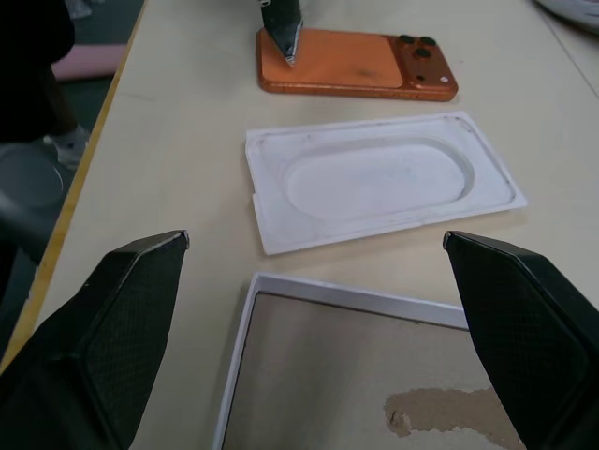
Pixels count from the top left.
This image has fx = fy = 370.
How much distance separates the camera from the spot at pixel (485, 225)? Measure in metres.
0.222 m

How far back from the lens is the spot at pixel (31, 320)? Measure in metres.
0.154 m

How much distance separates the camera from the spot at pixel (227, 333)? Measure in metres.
0.173 m

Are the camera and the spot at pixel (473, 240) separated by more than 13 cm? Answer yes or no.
no

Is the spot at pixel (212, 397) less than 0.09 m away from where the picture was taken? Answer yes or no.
no

